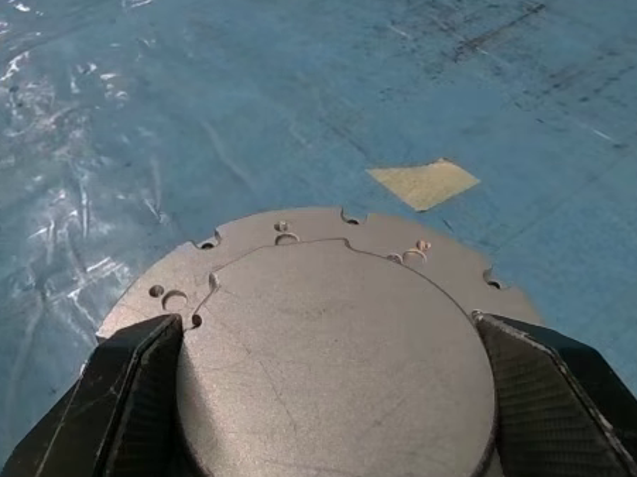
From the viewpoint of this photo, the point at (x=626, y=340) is 5.7 inches away.
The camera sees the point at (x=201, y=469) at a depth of 3.2 inches.
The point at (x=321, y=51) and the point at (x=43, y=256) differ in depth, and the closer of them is the point at (x=43, y=256).
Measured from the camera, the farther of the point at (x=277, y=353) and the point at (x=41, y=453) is the point at (x=277, y=353).
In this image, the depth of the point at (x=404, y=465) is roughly 3.2 inches.
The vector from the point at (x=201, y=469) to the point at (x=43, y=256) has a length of 5.1 inches.
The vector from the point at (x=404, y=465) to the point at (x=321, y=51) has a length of 7.9 inches.
